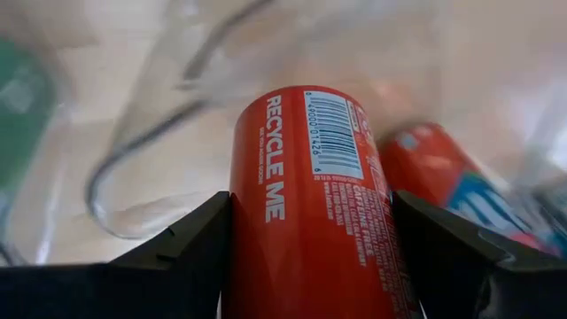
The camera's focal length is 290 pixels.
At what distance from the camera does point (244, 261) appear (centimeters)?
Approximately 8.0 cm.
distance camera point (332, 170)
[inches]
3.5 in.
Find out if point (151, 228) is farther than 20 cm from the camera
yes
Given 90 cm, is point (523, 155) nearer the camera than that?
yes
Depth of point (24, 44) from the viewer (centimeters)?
It's roughly 15.5 cm from the lens.
